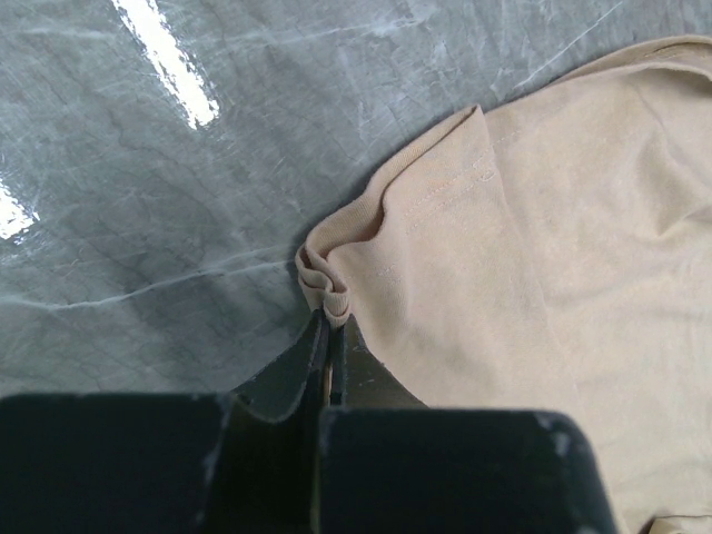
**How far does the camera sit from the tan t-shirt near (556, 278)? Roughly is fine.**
9 in

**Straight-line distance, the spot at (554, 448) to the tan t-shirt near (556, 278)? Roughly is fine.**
8 in

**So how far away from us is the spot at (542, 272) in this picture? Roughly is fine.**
8 in

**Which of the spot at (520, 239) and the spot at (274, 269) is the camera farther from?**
the spot at (520, 239)

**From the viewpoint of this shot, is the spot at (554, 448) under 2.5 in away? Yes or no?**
yes

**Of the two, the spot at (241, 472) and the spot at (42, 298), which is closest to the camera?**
the spot at (241, 472)

